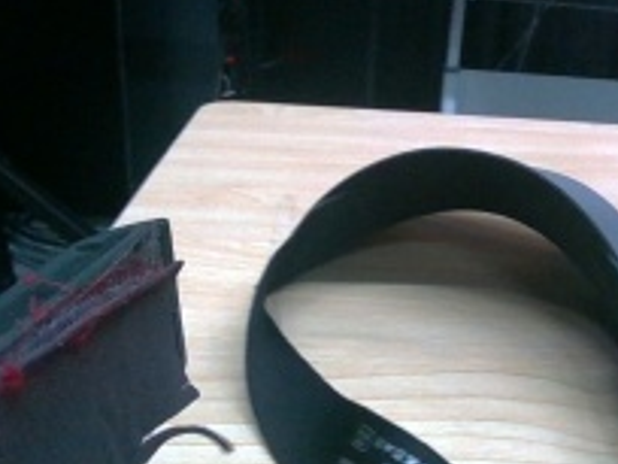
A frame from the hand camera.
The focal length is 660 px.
What depth would a depth sensor at the camera report for the spot at pixel (483,122)? (Unit: cm) Format: JSON
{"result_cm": 51.7}
Not the pixel distance, the real one: how far is the spot at pixel (277,335) from the spot at pixel (540,410)? (Unit: cm) Format: JSON
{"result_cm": 9.7}
is the spot at pixel (498,4) more distant from the lens than the spot at pixel (13,56)
Format: JSON
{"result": true}
Tell me the distance from the camera to the spot at pixel (540,410). (Unit: cm) Format: JSON
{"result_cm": 21.2}
Report the point-to-point distance between the spot at pixel (525,68) and the spot at pixel (522,289). (Unit: cm) Format: JSON
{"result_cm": 190.4}
Is the spot at pixel (525,68) in front of the spot at pixel (277,335), as seen from the camera? Format: JSON
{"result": false}
